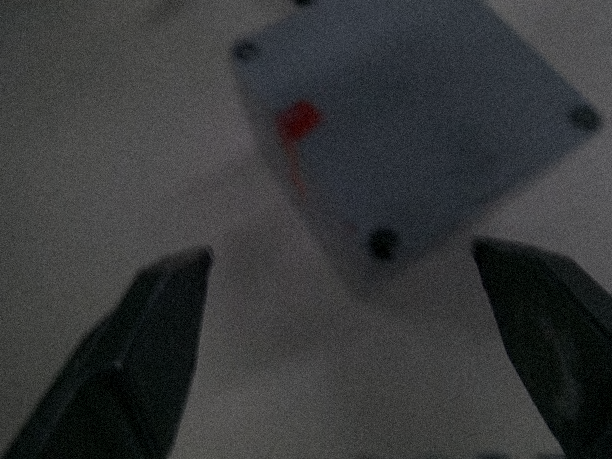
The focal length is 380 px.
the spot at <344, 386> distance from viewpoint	126 millimeters
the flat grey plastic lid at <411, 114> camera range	103 millimeters
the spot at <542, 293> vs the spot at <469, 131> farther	the spot at <469, 131>
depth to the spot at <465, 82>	105 millimeters
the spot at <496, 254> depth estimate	95 millimeters
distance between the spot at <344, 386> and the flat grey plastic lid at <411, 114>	89 millimeters
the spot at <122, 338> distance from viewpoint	60 millimeters
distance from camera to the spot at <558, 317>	68 millimeters
